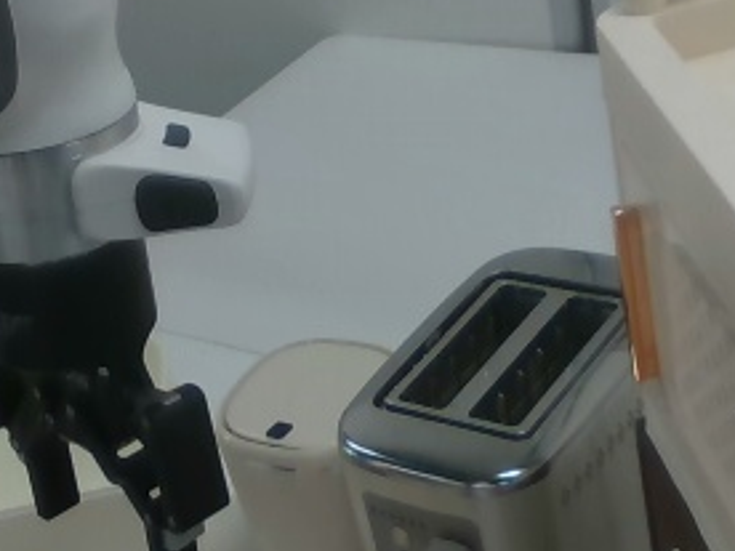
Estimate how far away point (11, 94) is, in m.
0.600
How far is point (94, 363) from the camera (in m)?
0.669
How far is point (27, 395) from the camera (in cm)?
71.5
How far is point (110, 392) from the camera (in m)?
0.678
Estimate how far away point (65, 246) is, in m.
0.635
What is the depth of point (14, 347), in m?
0.668
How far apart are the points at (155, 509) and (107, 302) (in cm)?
9.4
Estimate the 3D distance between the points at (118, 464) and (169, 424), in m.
0.042
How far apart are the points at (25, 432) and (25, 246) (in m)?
0.134
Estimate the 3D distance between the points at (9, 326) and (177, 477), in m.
0.093
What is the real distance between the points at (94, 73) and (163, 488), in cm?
17.5
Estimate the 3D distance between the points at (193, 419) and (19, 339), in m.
0.078
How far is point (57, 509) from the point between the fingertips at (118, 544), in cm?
4.4
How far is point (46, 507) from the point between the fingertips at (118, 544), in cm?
4.5
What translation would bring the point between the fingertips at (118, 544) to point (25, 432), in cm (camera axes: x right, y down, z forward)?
-4.1, -5.3, -1.7
